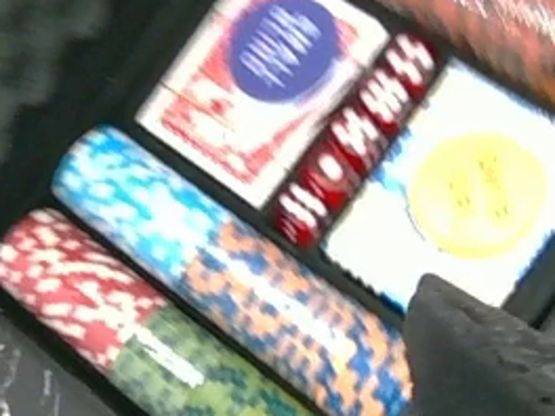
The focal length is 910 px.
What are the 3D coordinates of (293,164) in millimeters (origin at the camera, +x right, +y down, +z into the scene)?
(5, -18, 371)

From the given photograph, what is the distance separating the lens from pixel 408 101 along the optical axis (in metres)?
0.365

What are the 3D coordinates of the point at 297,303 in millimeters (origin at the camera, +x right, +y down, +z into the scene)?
(6, 35, 340)

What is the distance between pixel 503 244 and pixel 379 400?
7.1cm

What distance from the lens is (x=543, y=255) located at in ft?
1.124

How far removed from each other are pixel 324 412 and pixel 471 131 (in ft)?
0.391

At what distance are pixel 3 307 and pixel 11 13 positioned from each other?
0.123m

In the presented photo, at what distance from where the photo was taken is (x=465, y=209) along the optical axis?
34.2 cm

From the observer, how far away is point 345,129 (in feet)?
1.202

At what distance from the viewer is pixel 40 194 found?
37.4 cm

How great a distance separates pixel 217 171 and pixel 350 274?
0.227ft

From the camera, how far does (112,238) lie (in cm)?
36.7

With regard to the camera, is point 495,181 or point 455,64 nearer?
point 495,181

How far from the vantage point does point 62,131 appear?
1.238 feet

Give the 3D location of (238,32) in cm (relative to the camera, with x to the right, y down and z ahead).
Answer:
(-1.7, -7.2, 37.4)

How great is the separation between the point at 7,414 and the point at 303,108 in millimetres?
191

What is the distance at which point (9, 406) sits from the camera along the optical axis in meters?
0.403

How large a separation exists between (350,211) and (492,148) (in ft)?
0.192

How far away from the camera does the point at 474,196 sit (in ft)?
1.120
